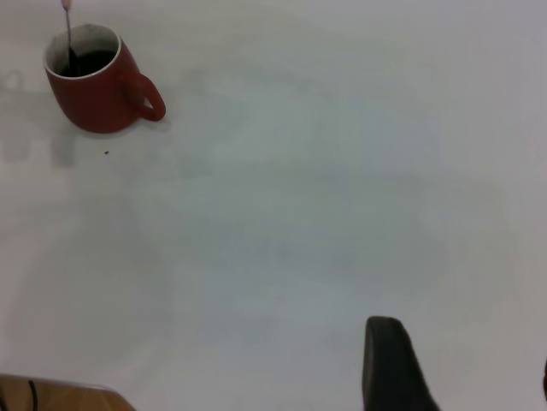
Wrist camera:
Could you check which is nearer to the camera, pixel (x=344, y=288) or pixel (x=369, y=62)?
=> Pixel (x=344, y=288).
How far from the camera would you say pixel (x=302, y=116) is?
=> 53.4 centimeters.
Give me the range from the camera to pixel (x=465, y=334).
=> 42.4 centimeters.
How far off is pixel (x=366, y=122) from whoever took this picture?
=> 52.9 centimeters.
